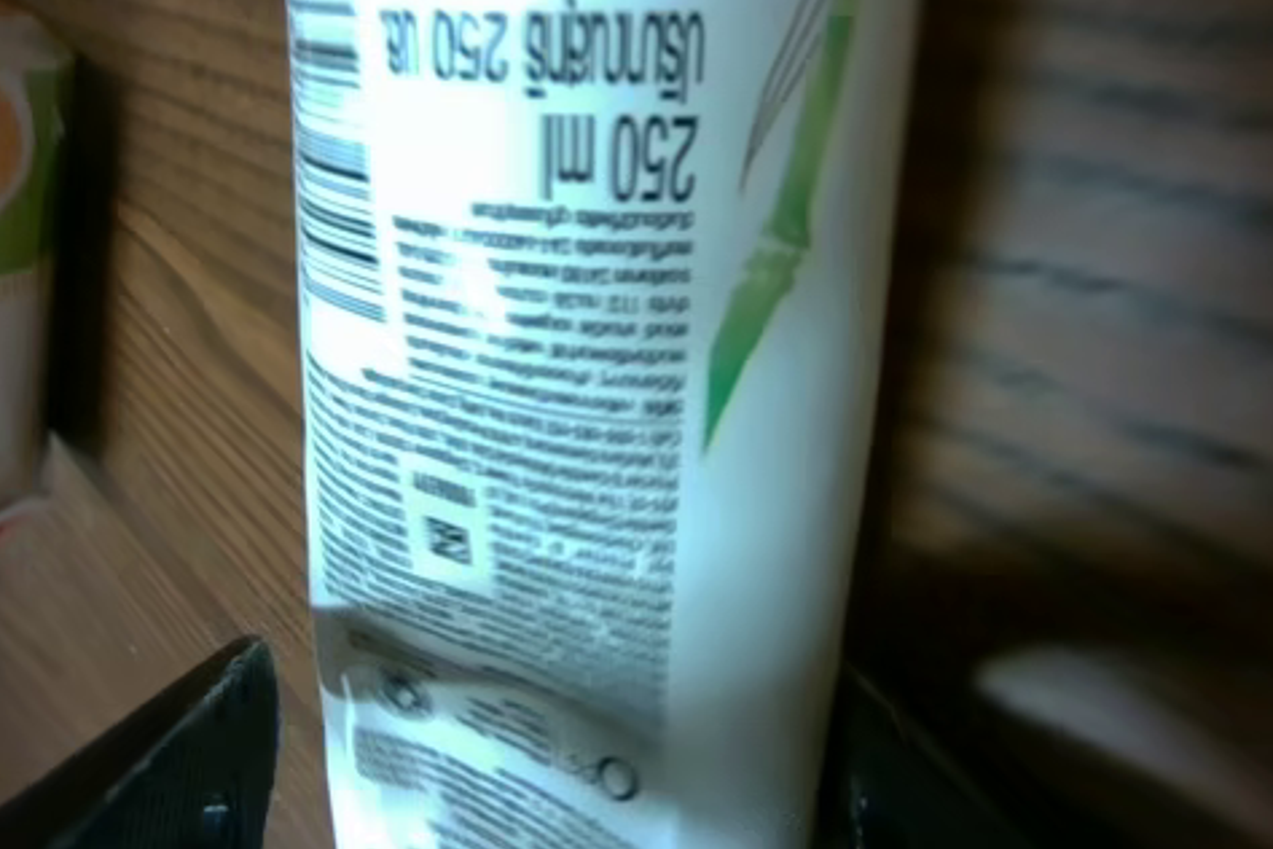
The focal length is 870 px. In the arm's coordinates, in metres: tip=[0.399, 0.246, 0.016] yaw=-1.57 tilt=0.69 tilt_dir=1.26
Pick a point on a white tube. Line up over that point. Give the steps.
White tube: pixel (605, 60)
Where the gripper would land: (538, 686)
Error right in the image ≈ 0.016 m
Error up in the image ≈ 0.062 m
Image right, in the arm's axes = (cos(yaw), sin(yaw)) = (cos(-1.57), sin(-1.57)) = (0.001, -1.000)
Image up, in the arm's axes = (-sin(yaw), cos(yaw)) = (1.000, 0.001)
Move = error right * image right + error up * image up = 0.016 * (0.001, -1.000) + 0.062 * (1.000, 0.001) = (0.062, -0.016) m
New position = tip + move = (0.399, 0.246) + (0.062, -0.016) = (0.461, 0.230) m
Length of the move = sqrt(0.062^2 + (-0.016)^2) = 0.064 m
Lined up already (within 0.02 m)? 0.064 >= 0.02, so no
